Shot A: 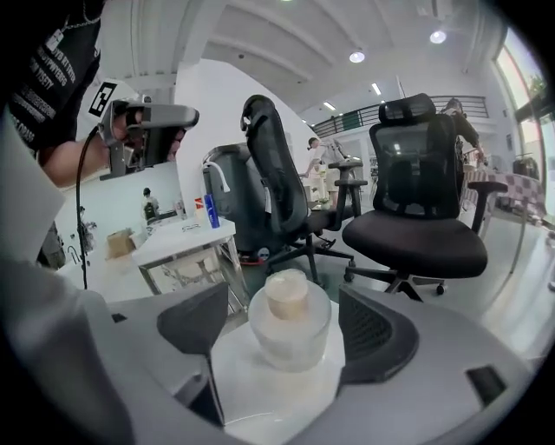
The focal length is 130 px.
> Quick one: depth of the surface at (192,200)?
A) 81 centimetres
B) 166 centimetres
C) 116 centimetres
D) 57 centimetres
C
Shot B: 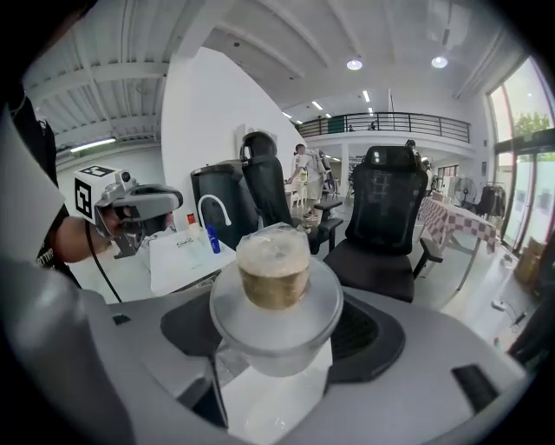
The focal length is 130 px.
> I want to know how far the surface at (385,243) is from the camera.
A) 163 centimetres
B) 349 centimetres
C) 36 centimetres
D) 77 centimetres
D
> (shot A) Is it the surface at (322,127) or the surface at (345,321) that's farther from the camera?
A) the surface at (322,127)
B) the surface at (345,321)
A
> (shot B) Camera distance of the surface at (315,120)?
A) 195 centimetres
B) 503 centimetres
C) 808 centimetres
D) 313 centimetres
B
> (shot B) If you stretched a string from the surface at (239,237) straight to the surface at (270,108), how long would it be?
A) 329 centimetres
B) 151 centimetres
A
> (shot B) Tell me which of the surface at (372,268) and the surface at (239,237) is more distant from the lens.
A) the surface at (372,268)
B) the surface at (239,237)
B
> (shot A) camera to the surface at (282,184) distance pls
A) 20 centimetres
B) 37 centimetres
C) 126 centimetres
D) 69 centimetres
D
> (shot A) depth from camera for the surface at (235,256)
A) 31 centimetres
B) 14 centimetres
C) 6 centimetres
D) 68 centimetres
D
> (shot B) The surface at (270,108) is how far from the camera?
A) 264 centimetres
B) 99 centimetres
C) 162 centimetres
A
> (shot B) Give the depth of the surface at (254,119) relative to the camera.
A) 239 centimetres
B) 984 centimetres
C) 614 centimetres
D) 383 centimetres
A
